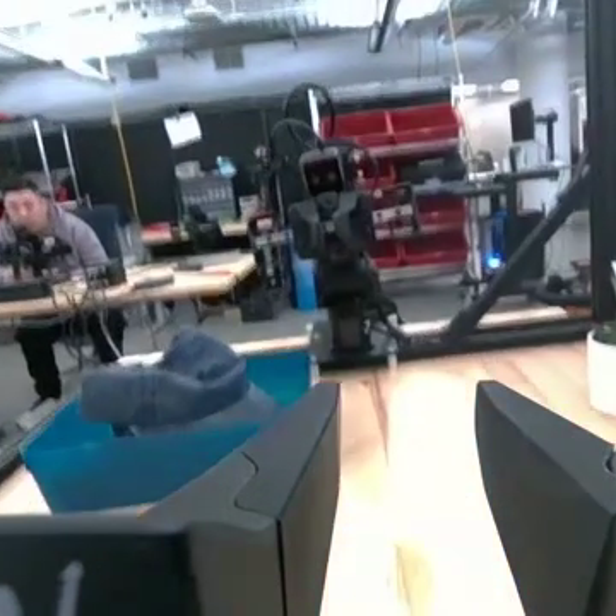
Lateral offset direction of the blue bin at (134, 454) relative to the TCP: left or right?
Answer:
Left, that's it.
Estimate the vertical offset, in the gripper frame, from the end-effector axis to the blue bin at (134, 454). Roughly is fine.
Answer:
Go 22 cm down.
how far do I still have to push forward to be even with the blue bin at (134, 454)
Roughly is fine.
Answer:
The blue bin at (134, 454): 31 cm.
